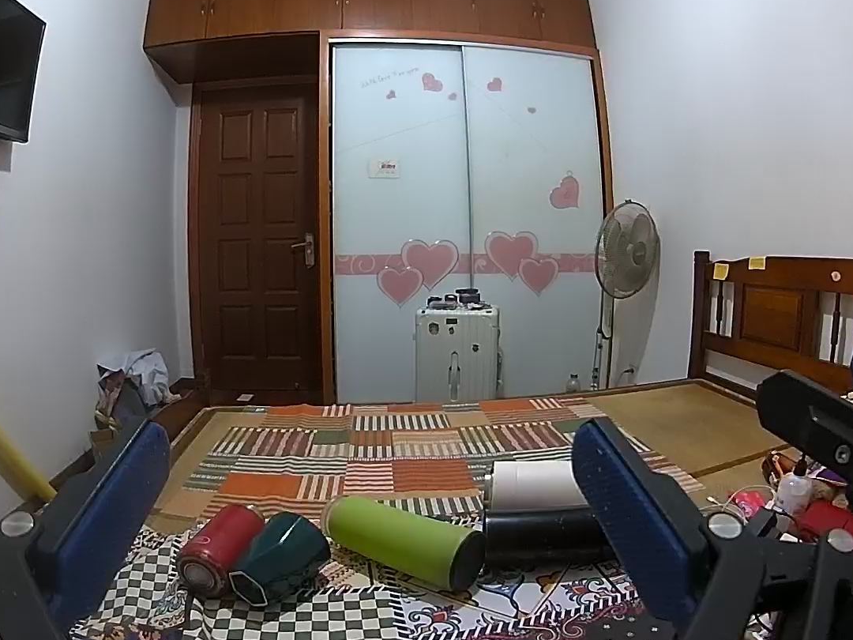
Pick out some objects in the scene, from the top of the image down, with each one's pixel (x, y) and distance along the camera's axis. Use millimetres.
standing electric fan: [626, 250]; 1894 mm
brown wooden door: [257, 285]; 2988 mm
white suitcase: [457, 351]; 2043 mm
dark green cup: [287, 555]; 390 mm
green cylindrical tumbler: [448, 556]; 383 mm
red cup: [204, 563]; 374 mm

